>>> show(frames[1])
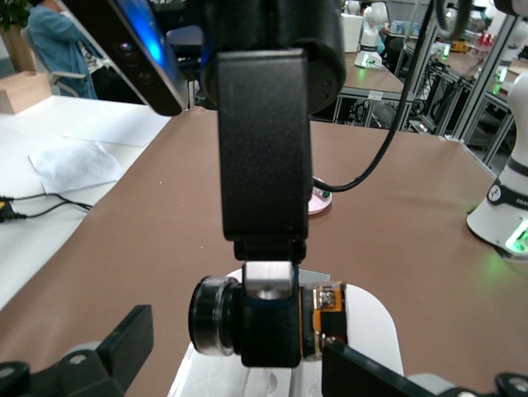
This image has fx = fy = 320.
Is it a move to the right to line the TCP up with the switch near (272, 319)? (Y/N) Y
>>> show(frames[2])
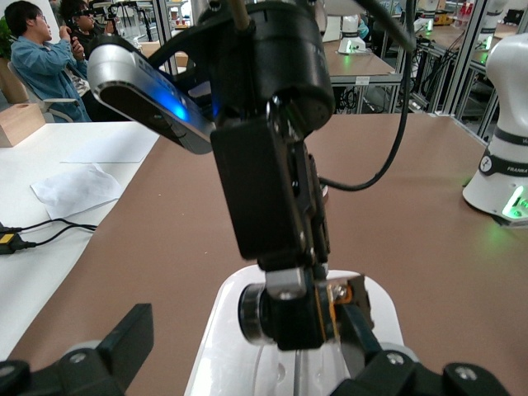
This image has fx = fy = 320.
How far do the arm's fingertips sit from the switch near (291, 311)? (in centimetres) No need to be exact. Approx. 5 cm
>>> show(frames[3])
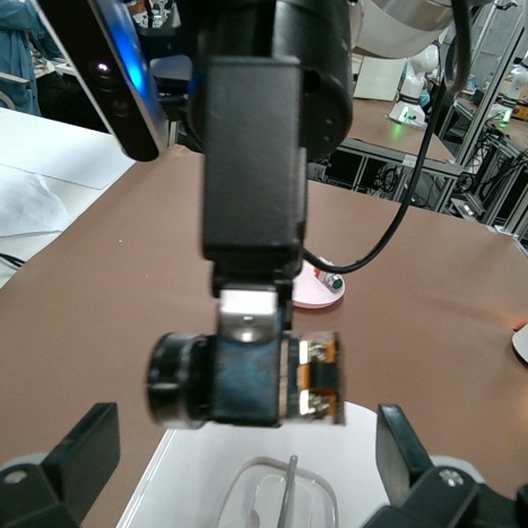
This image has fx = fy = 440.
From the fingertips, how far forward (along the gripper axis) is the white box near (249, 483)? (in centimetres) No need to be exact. Approx. 20 cm
